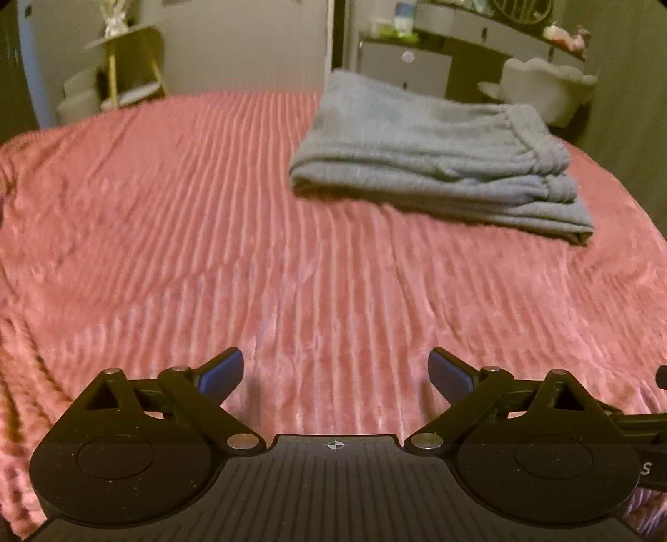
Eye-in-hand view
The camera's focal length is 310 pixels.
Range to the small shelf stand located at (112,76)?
1.080 m
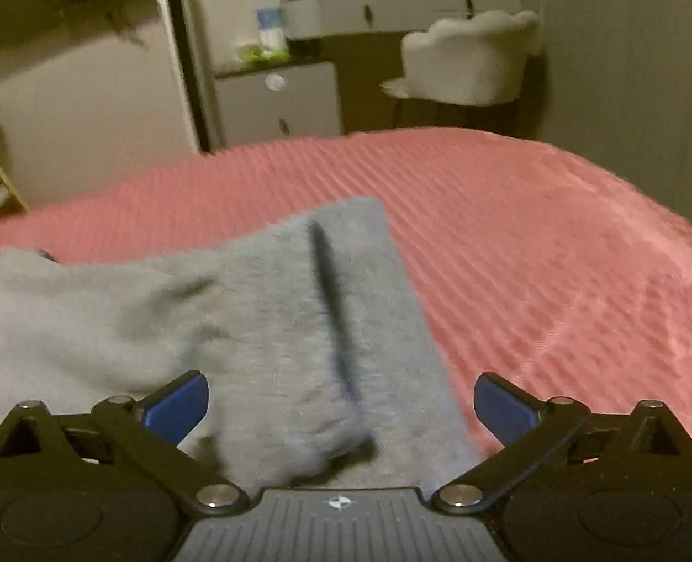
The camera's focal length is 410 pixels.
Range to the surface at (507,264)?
0.287 m
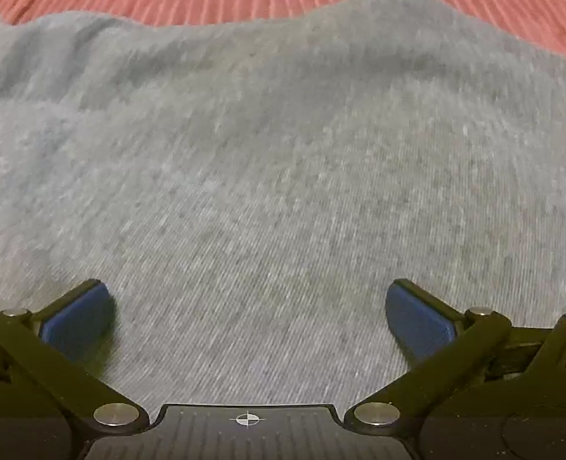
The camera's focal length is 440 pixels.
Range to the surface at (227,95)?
0.194 m
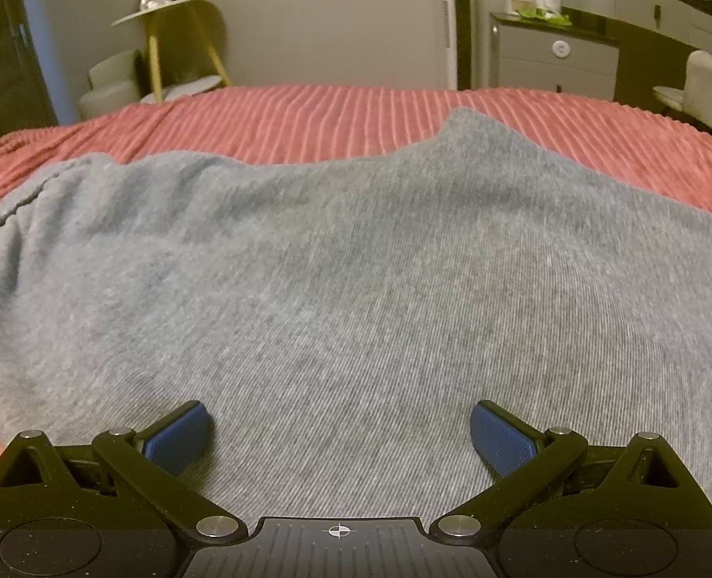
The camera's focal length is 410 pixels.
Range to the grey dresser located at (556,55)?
1.067 m
